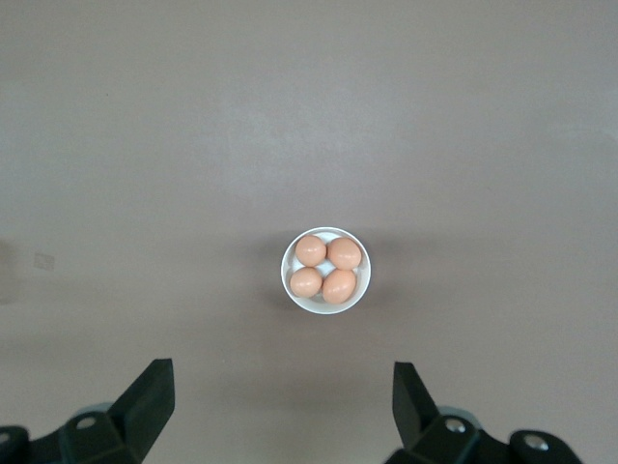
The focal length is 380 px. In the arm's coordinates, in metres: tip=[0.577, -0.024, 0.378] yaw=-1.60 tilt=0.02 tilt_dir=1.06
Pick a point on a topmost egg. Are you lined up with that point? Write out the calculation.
Topmost egg: pixel (310, 250)
Spot straight below the gripper: (305, 252)
Error right in the picture ~ 0.007 m
Error up in the picture ~ 0.001 m
Picture right, in the arm's axes = (cos(yaw), sin(yaw)) = (cos(-1.60), sin(-1.60)) = (-0.029, -1.000)
Picture up, in the arm's axes = (-sin(yaw), cos(yaw)) = (1.000, -0.029)
Move = error right * picture right + error up * picture up = 0.007 * (-0.029, -1.000) + 0.001 * (1.000, -0.029) = (0.001, -0.007) m
Target = tip + move = (0.577, -0.024) + (0.001, -0.007) = (0.578, -0.031) m
Distance to move = sqrt(0.001**2 + (-0.007)**2) = 0.007 m
Lined up (within 0.02 m)? 0.007 < 0.02, so yes
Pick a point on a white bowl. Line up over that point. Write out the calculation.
White bowl: pixel (316, 304)
Spot straight below the gripper: (305, 252)
Error right in the picture ~ 0.014 m
Error up in the picture ~ -0.078 m
Picture right, in the arm's axes = (cos(yaw), sin(yaw)) = (cos(-1.60), sin(-1.60)) = (-0.029, -1.000)
Picture up, in the arm's axes = (-sin(yaw), cos(yaw)) = (1.000, -0.029)
Move = error right * picture right + error up * picture up = 0.014 * (-0.029, -1.000) + (-0.078) * (1.000, -0.029) = (-0.078, -0.012) m
Target = tip + move = (0.577, -0.024) + (-0.078, -0.012) = (0.499, -0.036) m
Distance to move = sqrt((-0.078)**2 + (-0.012)**2) = 0.079 m
Already lined up (within 0.02 m)? 0.079 >= 0.02, so no
